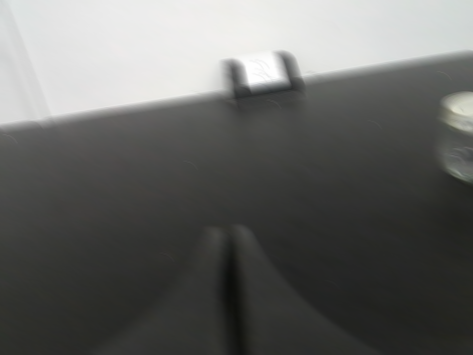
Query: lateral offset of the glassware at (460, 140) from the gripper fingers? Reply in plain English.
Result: For the glassware at (460, 140): 24.3 centimeters right.
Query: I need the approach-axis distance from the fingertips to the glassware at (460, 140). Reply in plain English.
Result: About 25.5 centimeters.
